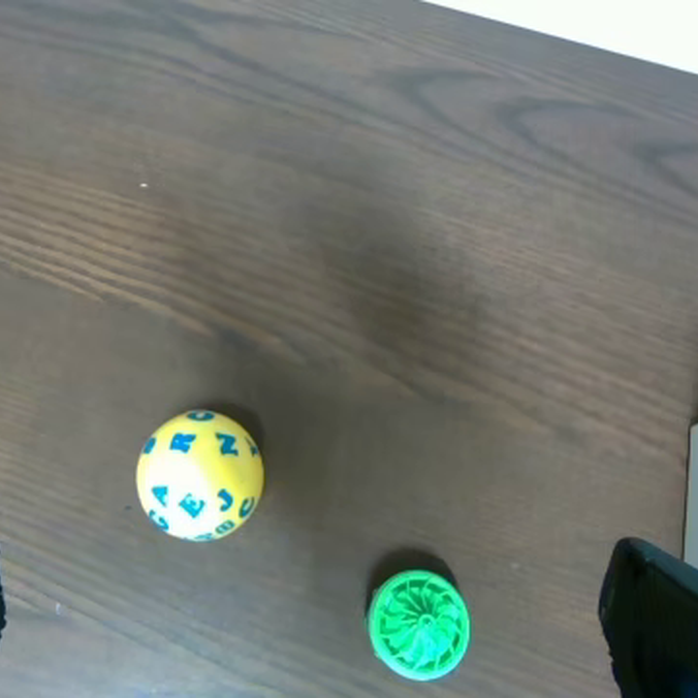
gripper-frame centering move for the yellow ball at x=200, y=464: 0.044 m to the left; 0.112 m down
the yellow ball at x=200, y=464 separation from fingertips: 0.215 m
